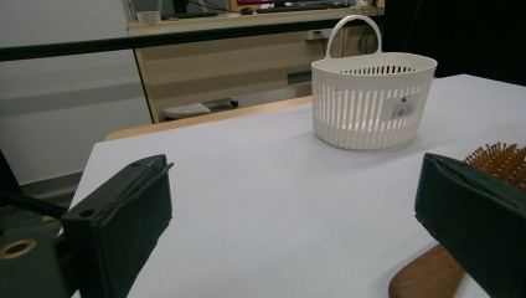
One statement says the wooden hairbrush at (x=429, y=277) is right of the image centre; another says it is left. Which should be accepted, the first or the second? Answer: The first
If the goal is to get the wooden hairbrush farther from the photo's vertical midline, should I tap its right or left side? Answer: Left
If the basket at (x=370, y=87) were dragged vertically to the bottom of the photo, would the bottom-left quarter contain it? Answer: No
